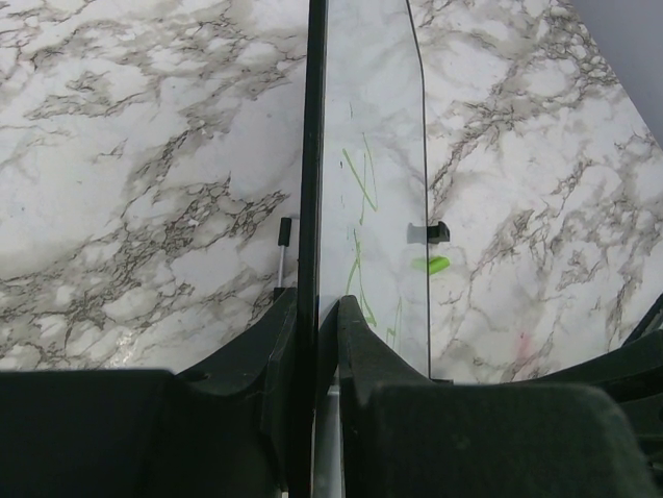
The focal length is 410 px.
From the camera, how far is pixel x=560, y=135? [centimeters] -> 54.2
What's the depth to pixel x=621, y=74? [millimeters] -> 622
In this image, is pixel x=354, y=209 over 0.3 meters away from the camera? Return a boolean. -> False
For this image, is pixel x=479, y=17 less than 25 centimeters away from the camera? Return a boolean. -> False
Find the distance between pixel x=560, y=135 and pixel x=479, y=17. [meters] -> 0.190
